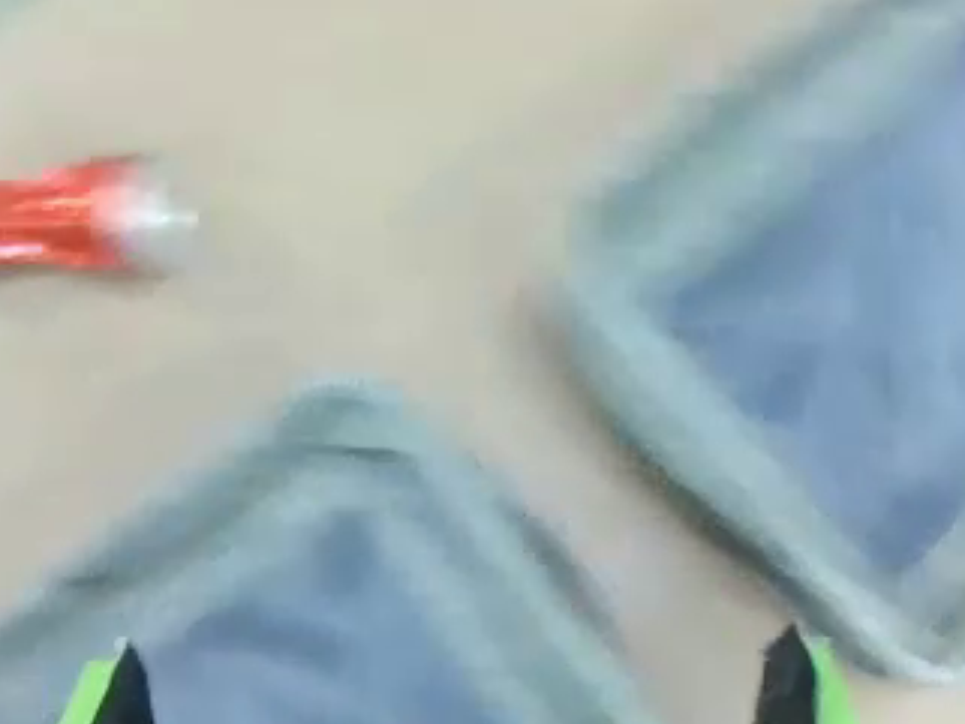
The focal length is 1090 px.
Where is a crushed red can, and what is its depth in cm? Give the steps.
Position in the image: (100, 214)
Endpoints: (37, 175), (37, 265)
Apparent span = 265 - 175 = 90 px
True span: about 3.9 cm
Distance from the camera = focal length * true span / apparent span = 1090 * 3.9 / 90 = 47.2 cm
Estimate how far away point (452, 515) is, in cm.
38.5
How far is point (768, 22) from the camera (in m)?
0.456
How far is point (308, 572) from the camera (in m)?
0.434
